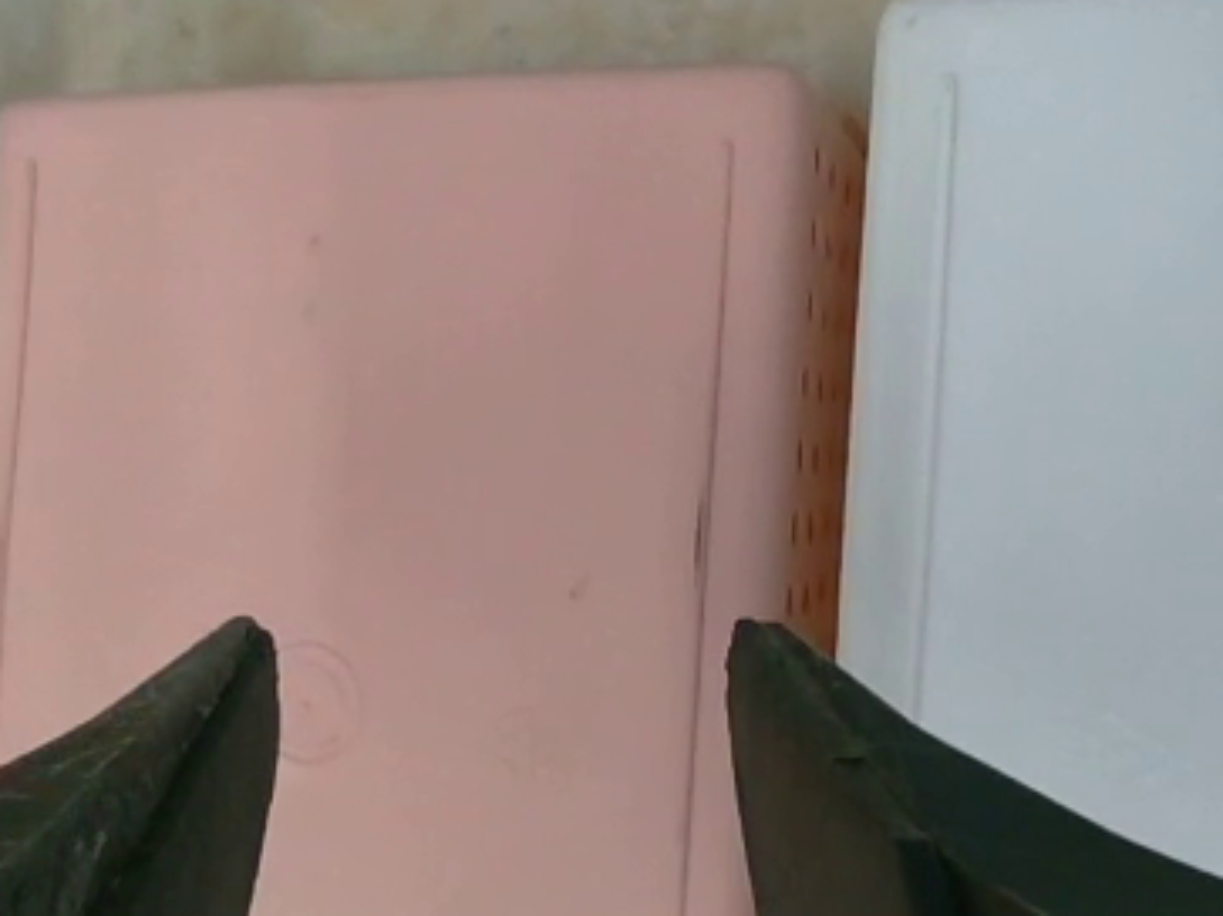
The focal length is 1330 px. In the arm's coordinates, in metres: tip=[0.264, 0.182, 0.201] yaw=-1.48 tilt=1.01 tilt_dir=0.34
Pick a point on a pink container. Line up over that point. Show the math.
Pink container: at (375, 591)
Spot straight below the gripper: (724, 623)
Error right in the image ≈ -0.073 m
Error up in the image ≈ 0.006 m
Image right, in the arm's axes = (cos(yaw), sin(yaw)) = (cos(-1.48), sin(-1.48)) = (0.091, -0.996)
Image up, in the arm's axes = (-sin(yaw), cos(yaw)) = (0.996, 0.091)
Move = error right × image right + error up × image up = -0.073 × (0.091, -0.996) + 0.006 × (0.996, 0.091) = (-0.001, 0.073) m
Goal = tip + move = (0.264, 0.182) + (-0.001, 0.073) = (0.263, 0.255) m
Length of the move = √((-0.001)² + 0.073²) = 0.073 m
Lined up before moving (within 0.02 m)? 0.073 ≥ 0.02, so no
